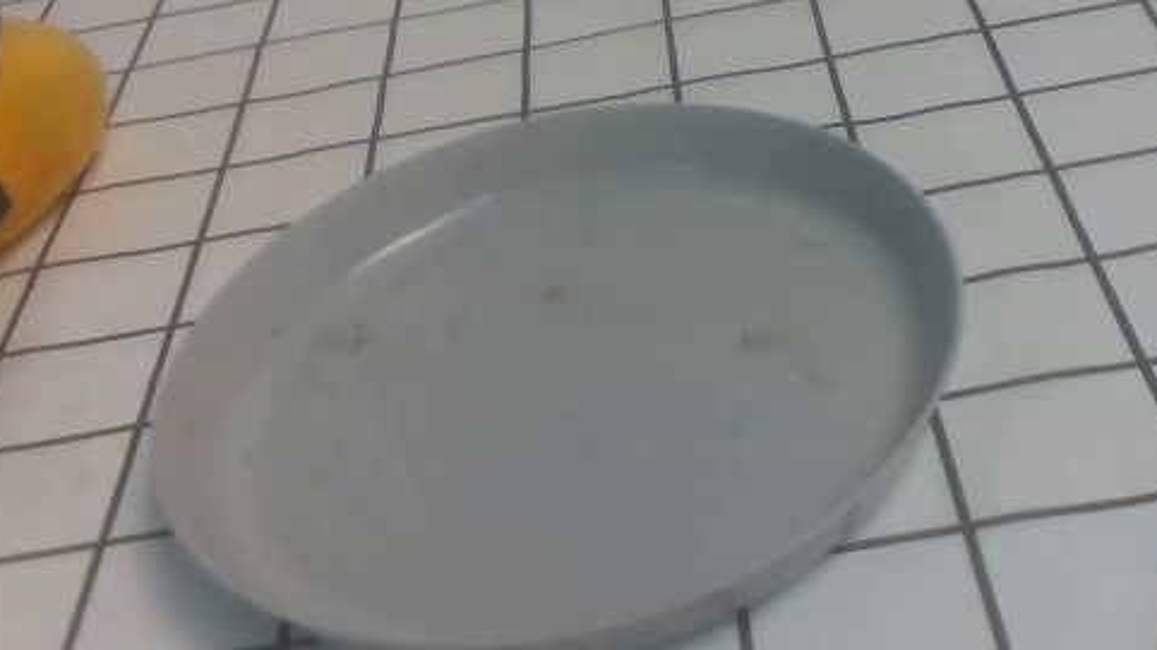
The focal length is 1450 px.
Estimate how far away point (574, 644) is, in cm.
28.7
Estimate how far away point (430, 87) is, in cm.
51.7
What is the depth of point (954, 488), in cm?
32.3
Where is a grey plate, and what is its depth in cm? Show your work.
Position in the image: (565, 394)
Opposite edges: (157, 491), (960, 290)
Size in the image = sqrt((960 - 157)^2 + (491 - 290)^2) = 828 px
Real size ≈ 19.4 cm
Depth = focal length * real size / size in the image = 1450 * 19.4 / 828 = 34.0 cm
